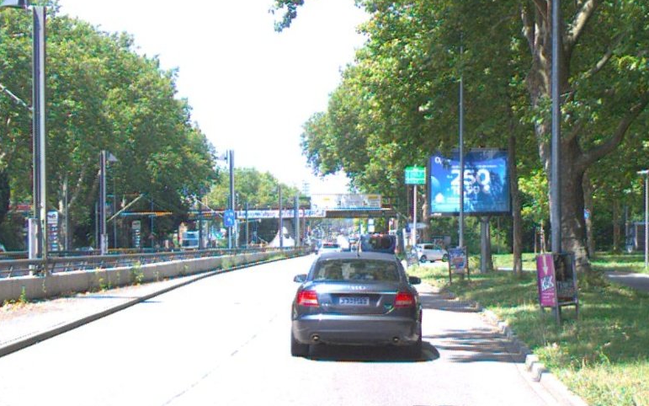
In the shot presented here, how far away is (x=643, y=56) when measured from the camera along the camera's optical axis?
34140 mm

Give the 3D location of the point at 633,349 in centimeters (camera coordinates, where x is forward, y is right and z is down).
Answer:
(1728, 398, 180)

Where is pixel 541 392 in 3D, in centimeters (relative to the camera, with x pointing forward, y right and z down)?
(1505, 243, 202)

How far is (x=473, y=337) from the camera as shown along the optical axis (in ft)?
80.1

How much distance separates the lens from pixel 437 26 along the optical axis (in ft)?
160

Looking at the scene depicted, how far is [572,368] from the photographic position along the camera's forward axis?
15588mm

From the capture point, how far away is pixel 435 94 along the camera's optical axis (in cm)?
5088

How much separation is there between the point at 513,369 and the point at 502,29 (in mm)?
30077

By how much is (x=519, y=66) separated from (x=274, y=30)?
17529mm

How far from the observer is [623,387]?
13.5 m

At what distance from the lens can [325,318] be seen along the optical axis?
17.8 m

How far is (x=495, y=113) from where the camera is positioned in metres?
52.7

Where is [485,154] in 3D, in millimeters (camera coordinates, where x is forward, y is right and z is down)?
(58829, 6980, -2021)

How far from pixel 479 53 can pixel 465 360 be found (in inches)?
1173

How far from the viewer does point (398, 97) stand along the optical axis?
51632 millimetres
